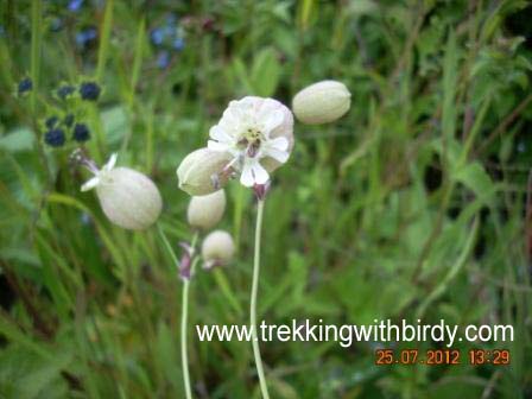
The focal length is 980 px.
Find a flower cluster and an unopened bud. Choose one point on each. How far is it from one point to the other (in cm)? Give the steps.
Flower cluster: at (240, 147), depth ≈ 20.2 cm
Unopened bud: at (126, 196), depth ≈ 21.7 cm
Difference in the image plane ≈ 2.7 cm
Depth difference = 21.7 - 20.2 = 1.5 cm
Total distance = √(difference in the image plane² + depth difference²) = √(2.7² + 1.5²) = 3.1 cm
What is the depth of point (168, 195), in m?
0.307
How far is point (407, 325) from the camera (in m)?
0.282
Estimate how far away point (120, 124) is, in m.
0.298
